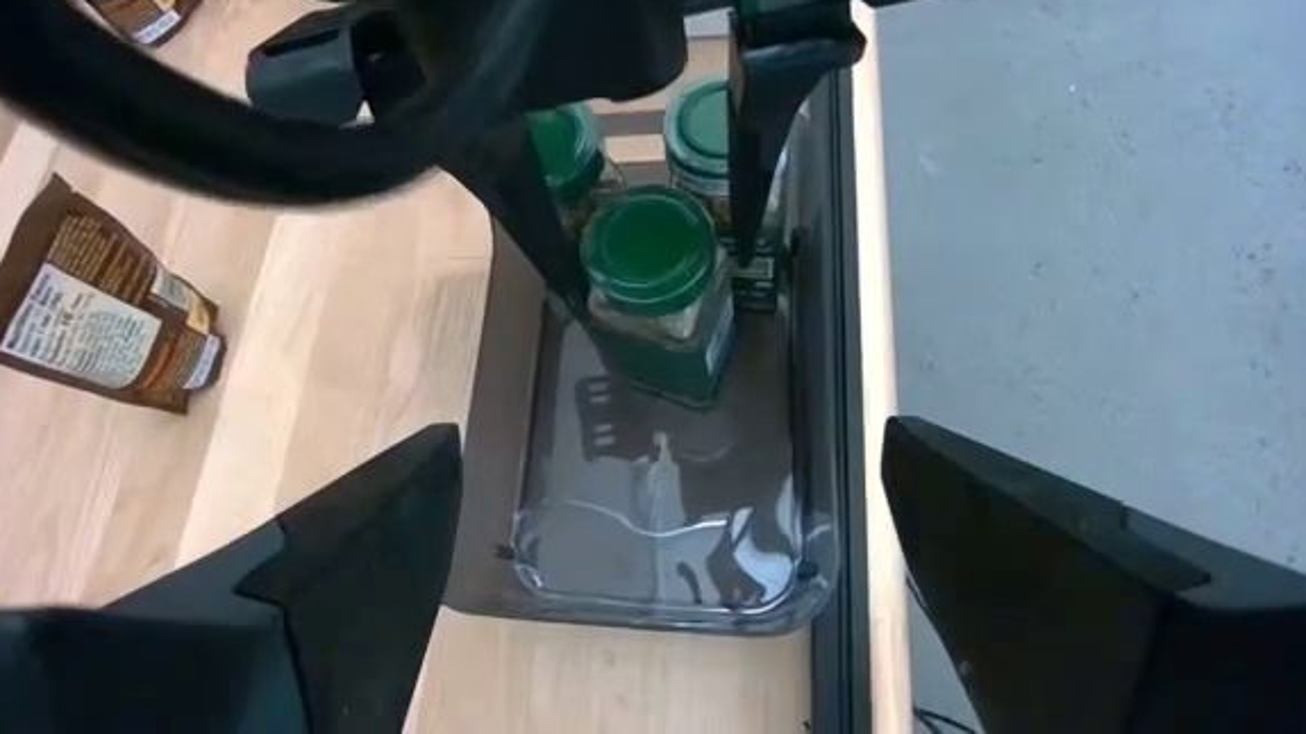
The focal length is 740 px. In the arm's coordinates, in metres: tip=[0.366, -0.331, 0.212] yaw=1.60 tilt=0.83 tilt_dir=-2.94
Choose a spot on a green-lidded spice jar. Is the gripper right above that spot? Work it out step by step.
Green-lidded spice jar: at (662, 303)
Going straight down, the gripper lands at: (717, 605)
Error right in the image ≈ -0.009 m
Error up in the image ≈ 0.080 m
Image right, in the arm's axes = (cos(yaw), sin(yaw)) = (cos(1.60), sin(1.60)) = (-0.029, 1.000)
Image up, in the arm's axes = (-sin(yaw), cos(yaw)) = (-1.000, -0.029)
Move = error right × image right + error up × image up = -0.009 × (-0.029, 1.000) + 0.080 × (-1.000, -0.029) = (-0.080, -0.011) m
New position = tip + move = (0.366, -0.331) + (-0.080, -0.011) = (0.286, -0.342) m
Distance to move = √((-0.080)² + (-0.011)²) = 0.081 m
Lined up (within 0.02 m)? 0.081 ≥ 0.02, so no
